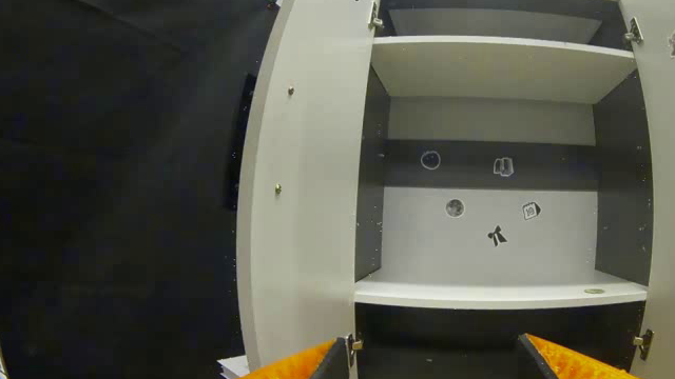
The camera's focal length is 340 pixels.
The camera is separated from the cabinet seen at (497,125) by 65 cm.
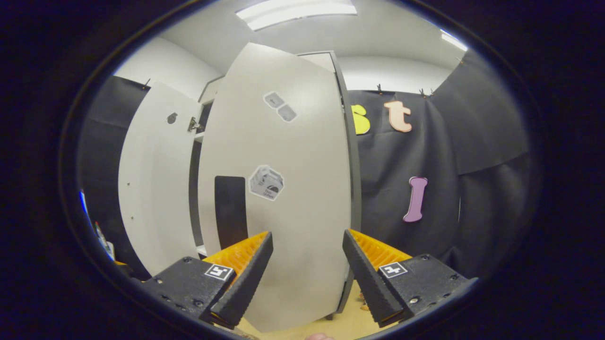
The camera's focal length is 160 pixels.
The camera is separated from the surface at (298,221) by 24 cm.
